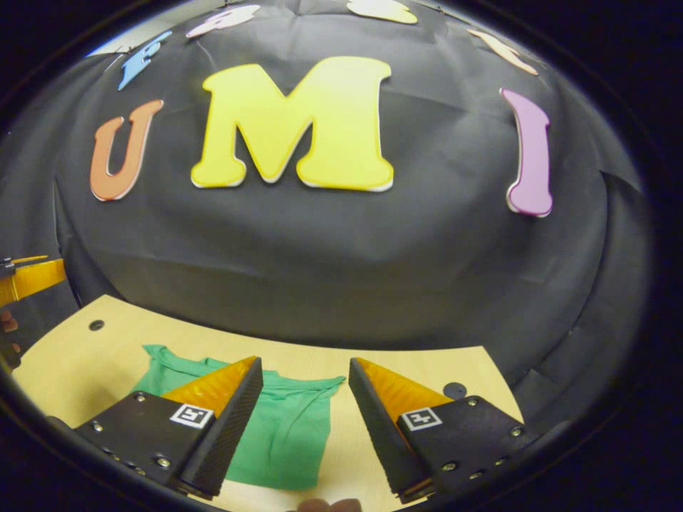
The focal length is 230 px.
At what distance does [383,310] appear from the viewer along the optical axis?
41.3 cm

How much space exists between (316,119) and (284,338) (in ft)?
1.57

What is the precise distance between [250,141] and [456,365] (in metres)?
0.63

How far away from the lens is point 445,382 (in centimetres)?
35.2

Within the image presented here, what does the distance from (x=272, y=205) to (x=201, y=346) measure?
356 millimetres

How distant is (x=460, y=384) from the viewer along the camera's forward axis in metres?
0.34

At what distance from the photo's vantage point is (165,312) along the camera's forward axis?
0.43 m

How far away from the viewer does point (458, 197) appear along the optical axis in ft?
1.07

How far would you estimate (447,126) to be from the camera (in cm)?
29.2

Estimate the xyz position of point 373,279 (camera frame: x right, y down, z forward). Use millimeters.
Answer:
(56, 44, 383)

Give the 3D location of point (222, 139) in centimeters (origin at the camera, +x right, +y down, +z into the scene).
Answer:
(-19.5, -23.3, 30.4)

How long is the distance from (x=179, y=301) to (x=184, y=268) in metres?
0.11

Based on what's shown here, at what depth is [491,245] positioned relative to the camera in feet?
1.15

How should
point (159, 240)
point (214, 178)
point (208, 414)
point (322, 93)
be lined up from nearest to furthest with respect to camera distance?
point (208, 414), point (322, 93), point (214, 178), point (159, 240)

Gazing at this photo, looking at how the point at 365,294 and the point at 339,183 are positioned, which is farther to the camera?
the point at 365,294

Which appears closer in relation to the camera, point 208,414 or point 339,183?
point 208,414

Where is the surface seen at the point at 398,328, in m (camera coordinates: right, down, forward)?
(0.119, 0.164, 0.433)

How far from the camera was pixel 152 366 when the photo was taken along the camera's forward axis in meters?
0.27

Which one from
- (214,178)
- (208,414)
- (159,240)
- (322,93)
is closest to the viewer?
(208,414)

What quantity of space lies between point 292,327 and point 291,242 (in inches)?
8.04

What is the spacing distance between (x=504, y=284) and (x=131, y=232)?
32.06 inches

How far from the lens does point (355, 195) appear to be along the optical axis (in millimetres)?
337
